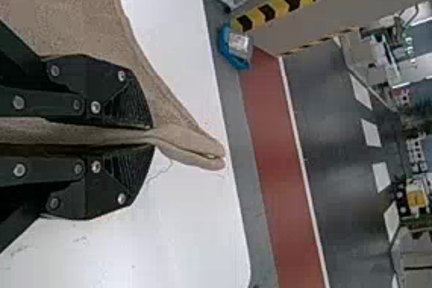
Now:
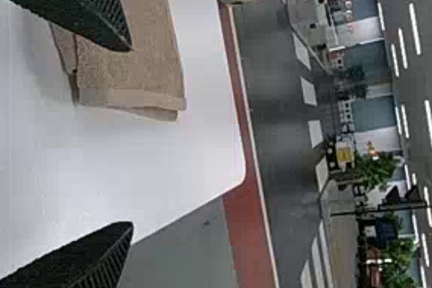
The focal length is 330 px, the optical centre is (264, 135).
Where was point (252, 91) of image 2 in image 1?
[306, 138]
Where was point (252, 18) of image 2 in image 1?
[304, 66]
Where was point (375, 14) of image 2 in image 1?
out of view
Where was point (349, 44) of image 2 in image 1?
[414, 80]
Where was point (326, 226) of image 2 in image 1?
[400, 282]
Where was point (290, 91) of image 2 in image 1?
[349, 134]
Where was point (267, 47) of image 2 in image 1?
[322, 92]
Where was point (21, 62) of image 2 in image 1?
out of view
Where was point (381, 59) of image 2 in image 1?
out of view
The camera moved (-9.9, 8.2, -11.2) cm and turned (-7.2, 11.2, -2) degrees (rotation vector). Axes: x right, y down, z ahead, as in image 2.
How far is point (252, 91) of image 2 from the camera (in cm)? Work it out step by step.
Match in image 1: (306, 138)
Lens distortion: small
With the camera's turn undone = (306, 138) rotated by (7.2, -11.2, 2) degrees = (242, 97)
Shift in x = 242 - 252 = -10 px
Pixels from centre = 242 - 264 = -22 px
Depth = (focal length * move right - pixels from centre * move ahead) / shift = (330 * (-9.9) - (-22) * (-11.2)) / (-10) = (-3267 - 246.4) / (-10) = -3513.4 / (-10) = 351.3 cm
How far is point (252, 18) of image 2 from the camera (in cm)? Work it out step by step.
Match in image 1: (304, 66)
Lens distortion: small
With the camera's turn undone = (304, 66) rotated by (7.2, -11.2, 2) degrees = (243, 22)
Shift in x = 243 - 252 = -9 px, too small to triangulate
Depth by eye: about 400.4 cm
